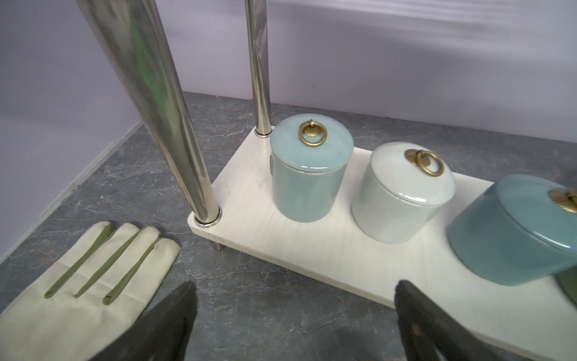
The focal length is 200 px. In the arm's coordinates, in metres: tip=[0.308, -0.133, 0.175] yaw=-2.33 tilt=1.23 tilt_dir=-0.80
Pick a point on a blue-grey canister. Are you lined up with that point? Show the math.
Blue-grey canister: pixel (311, 140)
Where the gripper would land if it went straight down: (278, 343)
Offset right in the picture ≈ 0.019 m
Offset up in the picture ≈ 0.119 m
Picture right, in the arm's axes = (cos(yaw), sin(yaw)) = (cos(-2.33), sin(-2.33)) = (-0.688, -0.725)
Picture up, in the arm's axes = (-sin(yaw), cos(yaw)) = (0.725, -0.688)
Move = offset right · picture right + offset up · picture up = 0.019 · (-0.688, -0.725) + 0.119 · (0.725, -0.688) = (0.073, -0.096) m
Goal = tip + move = (0.308, -0.133) + (0.073, -0.096) = (0.381, -0.229) m
Length of the move = √(0.073² + (-0.096)²) = 0.121 m
Lined up (within 0.02 m)? 0.121 ≥ 0.02, so no
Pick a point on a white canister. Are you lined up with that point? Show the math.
White canister: pixel (407, 183)
Where the gripper would land if it went straight down: (278, 343)
Offset right in the picture ≈ 0.101 m
Offset up in the picture ≈ 0.086 m
Picture right, in the arm's axes = (cos(yaw), sin(yaw)) = (cos(-2.33), sin(-2.33)) = (-0.688, -0.725)
Picture up, in the arm's axes = (-sin(yaw), cos(yaw)) = (0.725, -0.688)
Move = offset right · picture right + offset up · picture up = 0.101 · (-0.688, -0.725) + 0.086 · (0.725, -0.688) = (-0.007, -0.132) m
Goal = tip + move = (0.308, -0.133) + (-0.007, -0.132) = (0.301, -0.265) m
Length of the move = √((-0.007)² + (-0.132)²) = 0.132 m
Lined up (within 0.02 m)? 0.132 ≥ 0.02, so no
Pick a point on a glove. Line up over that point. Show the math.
Glove: pixel (87, 298)
Where the gripper would land if it went straight down: (278, 343)
Offset right in the picture ≈ -0.208 m
Offset up in the picture ≈ 0.035 m
Picture right, in the arm's axes = (cos(yaw), sin(yaw)) = (cos(-2.33), sin(-2.33)) = (-0.688, -0.725)
Picture up, in the arm's axes = (-sin(yaw), cos(yaw)) = (0.725, -0.688)
Move = offset right · picture right + offset up · picture up = -0.208 · (-0.688, -0.725) + 0.035 · (0.725, -0.688) = (0.168, 0.127) m
Goal = tip + move = (0.308, -0.133) + (0.168, 0.127) = (0.476, -0.006) m
Length of the move = √(0.168² + 0.127²) = 0.211 m
Lined up already (within 0.02 m)? 0.211 ≥ 0.02, so no
